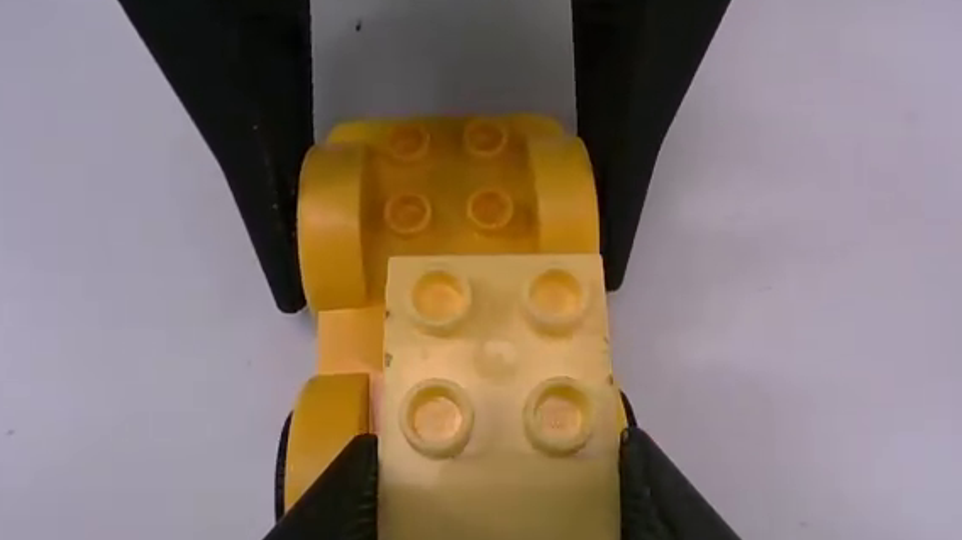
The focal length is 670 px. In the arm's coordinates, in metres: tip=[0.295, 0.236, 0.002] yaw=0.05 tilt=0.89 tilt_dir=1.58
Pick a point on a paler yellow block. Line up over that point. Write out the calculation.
Paler yellow block: pixel (500, 425)
Going straight down, the gripper lands at: (498, 469)
Gap right in the image ≈ 0.000 m
Gap up in the image ≈ 0.005 m
Image right, in the arm's axes = (cos(yaw), sin(yaw)) = (cos(0.05), sin(0.05)) = (0.999, 0.050)
Image up, in the arm's axes = (-sin(yaw), cos(yaw)) = (-0.050, 0.999)
Move = gap right * image right + gap up * image up = 0.000 * (0.999, 0.050) + 0.005 * (-0.050, 0.999) = (0.000, 0.005) m
New position = tip + move = (0.295, 0.236) + (0.000, 0.005) = (0.295, 0.241) m
Distance to move = sqrt(0.000^2 + 0.005^2) = 0.005 m
Lined up already (within 0.02 m)? 0.005 < 0.02, so yes
